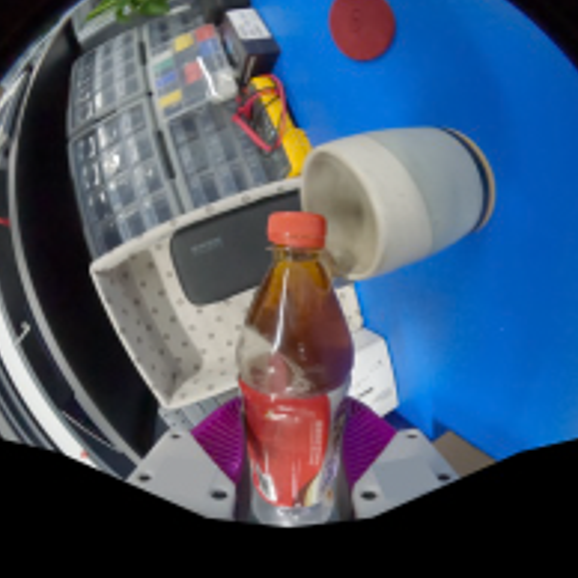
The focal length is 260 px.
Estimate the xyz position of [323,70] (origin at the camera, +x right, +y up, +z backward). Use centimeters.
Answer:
(3.7, 23.9, -20.4)

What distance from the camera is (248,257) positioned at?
33.2 centimetres

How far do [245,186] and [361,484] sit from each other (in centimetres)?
41.5

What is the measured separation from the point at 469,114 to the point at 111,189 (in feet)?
1.57

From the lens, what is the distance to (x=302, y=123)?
1.027 ft

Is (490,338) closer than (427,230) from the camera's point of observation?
No

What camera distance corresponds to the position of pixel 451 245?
175mm

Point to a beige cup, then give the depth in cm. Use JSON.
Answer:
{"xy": [403, 198], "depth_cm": 9.7}

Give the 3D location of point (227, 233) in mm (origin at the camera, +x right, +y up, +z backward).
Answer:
(-77, 70, -318)

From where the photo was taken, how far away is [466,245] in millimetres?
160

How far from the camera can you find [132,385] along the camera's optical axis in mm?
434

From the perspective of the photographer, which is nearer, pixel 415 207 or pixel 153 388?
pixel 415 207

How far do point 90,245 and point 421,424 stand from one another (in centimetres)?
60.5

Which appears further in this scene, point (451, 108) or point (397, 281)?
point (397, 281)

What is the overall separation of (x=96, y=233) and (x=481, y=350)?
538 mm

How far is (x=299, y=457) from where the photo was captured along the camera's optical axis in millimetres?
101

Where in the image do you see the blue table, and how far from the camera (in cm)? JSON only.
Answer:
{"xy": [507, 317], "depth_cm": 13.7}

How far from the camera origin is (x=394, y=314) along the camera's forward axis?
30.4 cm

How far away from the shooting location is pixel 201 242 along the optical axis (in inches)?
12.22
